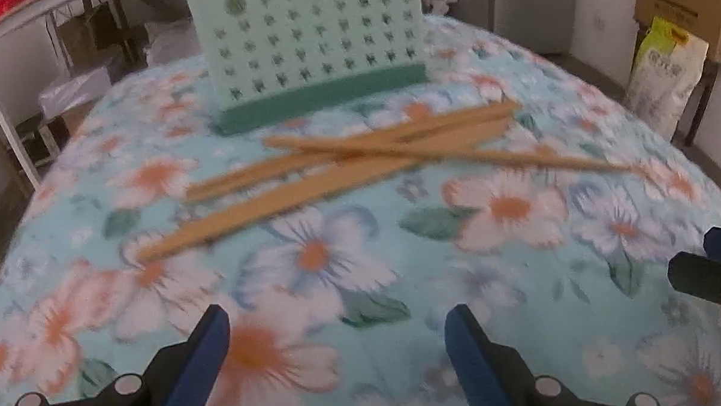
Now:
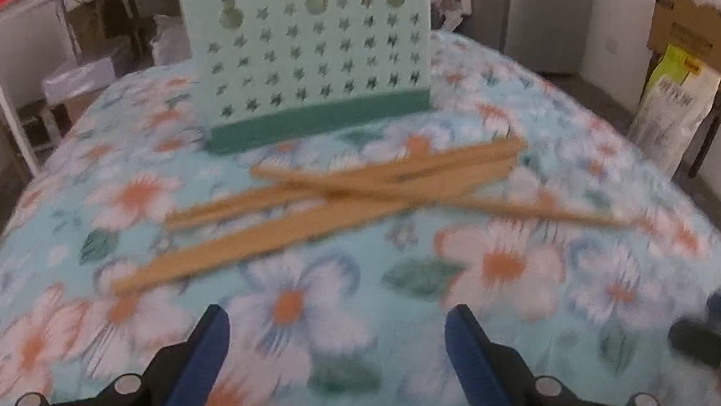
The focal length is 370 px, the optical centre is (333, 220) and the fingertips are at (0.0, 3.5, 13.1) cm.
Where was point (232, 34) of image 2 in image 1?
[237, 20]
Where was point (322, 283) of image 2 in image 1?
[343, 232]
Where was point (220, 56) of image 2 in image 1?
[226, 42]
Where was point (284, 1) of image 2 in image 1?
out of view
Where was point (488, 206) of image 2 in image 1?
[490, 158]
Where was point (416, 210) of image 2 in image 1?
[423, 166]
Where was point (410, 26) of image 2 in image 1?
[402, 5]
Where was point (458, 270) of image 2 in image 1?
[469, 215]
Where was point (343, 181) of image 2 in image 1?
[354, 143]
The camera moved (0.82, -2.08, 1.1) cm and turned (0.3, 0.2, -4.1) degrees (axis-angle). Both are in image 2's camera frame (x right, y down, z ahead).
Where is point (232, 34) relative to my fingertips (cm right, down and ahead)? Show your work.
Same point in image 1: (237, 20)
Lens distortion: large, but it has little effect on this depth
With the camera's turn undone = (237, 20) rotated by (-0.3, -0.2, 4.1) degrees = (250, 16)
Parallax in x = 250 - 232 = 18 px
Pixels from centre = 250 - 333 = -83 px
Depth = (focal length * move right - pixels from centre * move ahead) / parallax = (370 * 0.82 - (-83) * 1.1) / 18 = (303.4 - (-91.3)) / 18 = 394.7 / 18 = 21.9 cm
Right of the camera: about -6.7 cm
Down from the camera: about -12.5 cm
From the fingertips = (right, down, depth) - fingertips = (-6.7, -12.5, 21.9) - (0.0, 3.5, 13.1) = (-6.7, -16.0, 8.8) cm
Between the fingers? no
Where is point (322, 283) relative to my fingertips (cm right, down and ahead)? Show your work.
Same point in image 1: (343, 232)
Lens distortion: small
With the camera's turn undone = (343, 232) rotated by (-0.3, -0.2, 4.1) degrees = (341, 235)
Parallax in y = 235 - 283 = -48 px
Pixels from centre = 235 - 220 = 15 px
Depth = (focal length * move down - pixels from centre * move ahead) / parallax = (370 * (-2.08) - 15 * 1.1) / (-48) = (-769.6 - 16.5) / (-48) = -786.1 / (-48) = 16.4 cm
Right of the camera = (x - centre x) * depth / focal length = (322 - 333) * 16.4 / 370 = -0.5 cm
Down from the camera = (y - centre y) * depth / focal length = (283 - 220) * 16.4 / 370 = 2.8 cm
From the fingertips = (right, down, depth) - fingertips = (-0.5, 2.8, 16.4) - (0.0, 3.5, 13.1) = (-0.5, -0.7, 3.3) cm
Between the fingers? no
